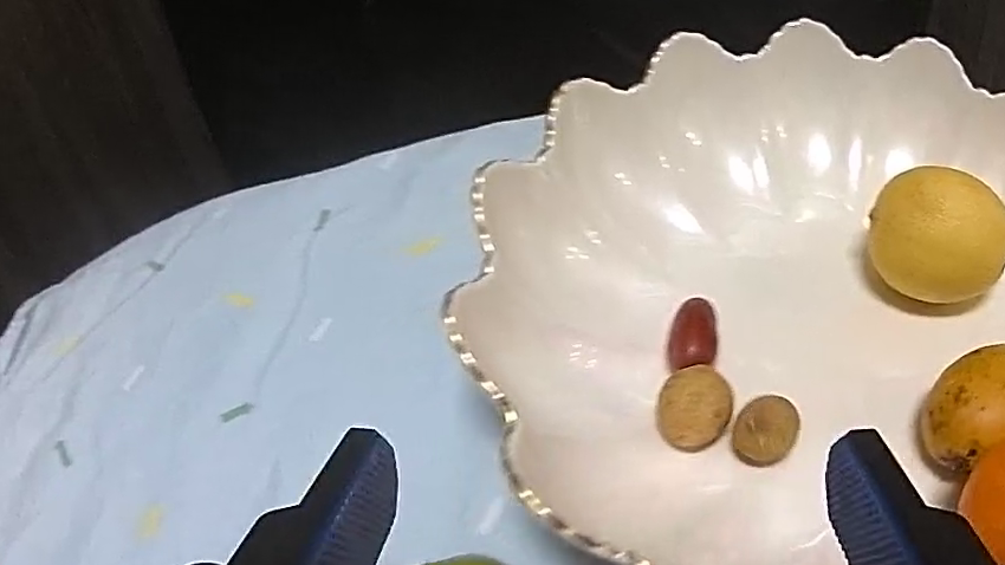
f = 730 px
**Question:** Would cropping away the left half of this picture keep the lemon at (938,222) in view?
**Answer:** yes

**Question:** Suppose the image is rotated 180 degrees. Which of the lemon or the brown round fruit at (694,398) would end up nearer the top edge?
**Answer:** the brown round fruit

**Question:** Viewed from the camera, which direction does the brown round fruit at (694,398) move if it trades places with the lemon: left or right?
**Answer:** right

**Question:** Would someone be mistaken to describe the lemon as bigger than the brown round fruit at (694,398)?
**Answer:** no

